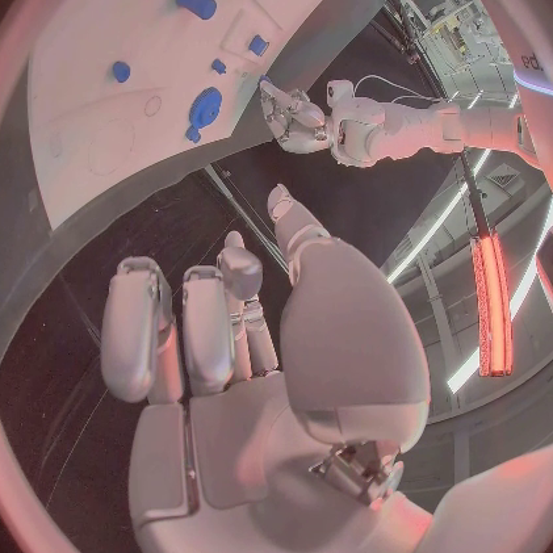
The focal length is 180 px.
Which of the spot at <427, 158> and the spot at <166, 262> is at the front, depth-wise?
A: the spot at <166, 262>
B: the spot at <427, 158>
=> A
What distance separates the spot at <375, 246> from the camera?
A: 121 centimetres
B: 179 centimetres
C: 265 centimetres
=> A
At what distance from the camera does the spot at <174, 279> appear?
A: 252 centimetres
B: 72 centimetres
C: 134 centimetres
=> B
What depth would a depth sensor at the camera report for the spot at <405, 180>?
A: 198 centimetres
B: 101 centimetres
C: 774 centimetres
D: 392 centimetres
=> B
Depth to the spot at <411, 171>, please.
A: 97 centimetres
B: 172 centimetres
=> A
